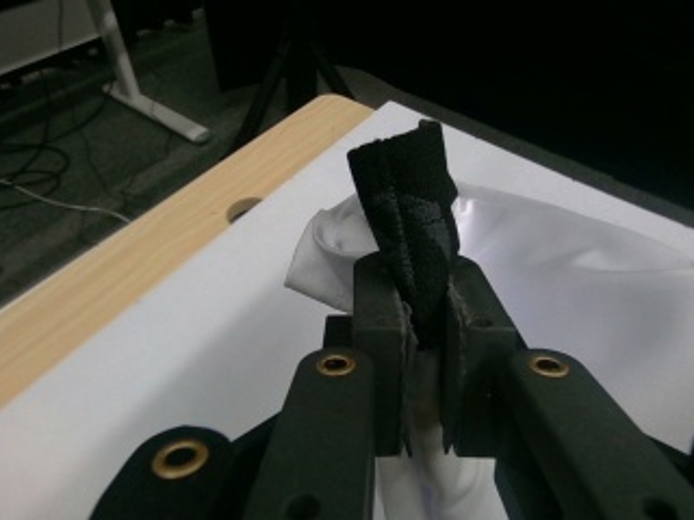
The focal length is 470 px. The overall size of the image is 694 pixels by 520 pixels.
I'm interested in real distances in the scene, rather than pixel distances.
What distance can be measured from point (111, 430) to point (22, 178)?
1.46m

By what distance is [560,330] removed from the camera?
0.424ft

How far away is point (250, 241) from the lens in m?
0.45

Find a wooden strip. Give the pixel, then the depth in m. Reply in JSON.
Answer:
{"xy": [74, 293], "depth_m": 0.429}

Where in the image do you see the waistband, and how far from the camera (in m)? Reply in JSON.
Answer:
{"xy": [404, 204], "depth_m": 0.086}

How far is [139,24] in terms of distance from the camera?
205.0 cm

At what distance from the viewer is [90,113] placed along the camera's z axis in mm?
1700

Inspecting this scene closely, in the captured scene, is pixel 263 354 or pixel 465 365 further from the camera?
pixel 263 354

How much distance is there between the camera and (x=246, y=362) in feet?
1.22

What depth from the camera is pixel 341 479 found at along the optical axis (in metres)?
0.05

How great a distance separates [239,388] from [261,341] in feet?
0.14

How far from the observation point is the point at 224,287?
41.6 cm

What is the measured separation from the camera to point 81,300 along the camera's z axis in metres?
0.42

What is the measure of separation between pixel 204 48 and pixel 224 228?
72.23 inches

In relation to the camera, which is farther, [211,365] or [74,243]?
[74,243]

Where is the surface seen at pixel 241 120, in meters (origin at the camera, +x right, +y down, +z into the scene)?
(-0.376, -0.502, 1.710)

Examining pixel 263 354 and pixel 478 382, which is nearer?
pixel 478 382

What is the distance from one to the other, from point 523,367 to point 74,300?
1.462 feet

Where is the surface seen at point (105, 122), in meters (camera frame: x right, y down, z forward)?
(-0.839, -0.479, 1.673)
